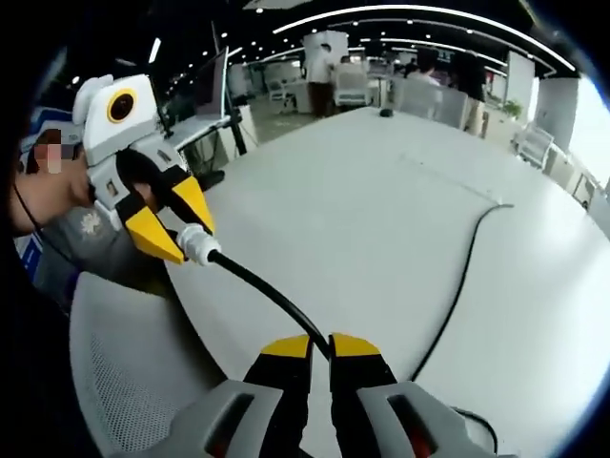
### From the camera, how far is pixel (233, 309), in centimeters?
about 25 centimeters

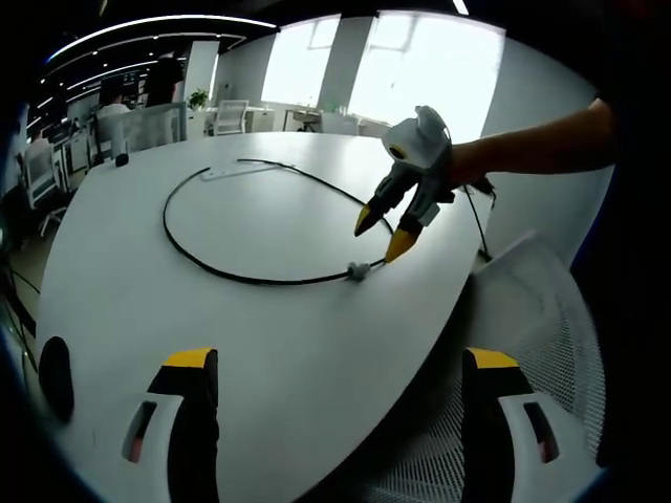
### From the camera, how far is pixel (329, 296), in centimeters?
about 28 centimeters

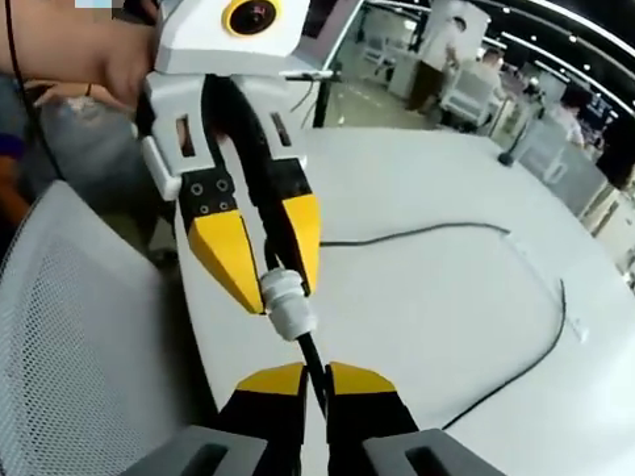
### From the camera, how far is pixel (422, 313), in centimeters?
about 34 centimeters

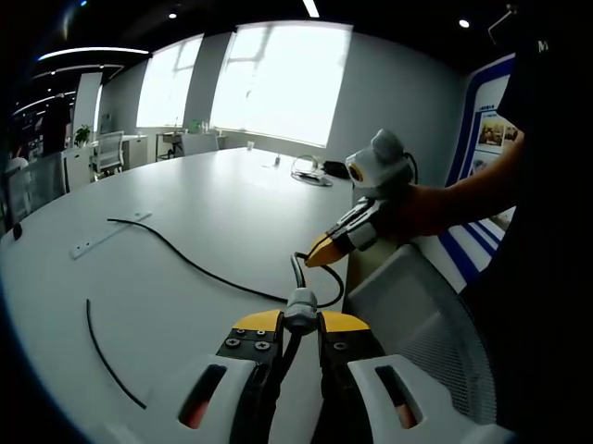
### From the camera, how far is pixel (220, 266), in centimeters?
about 38 centimeters

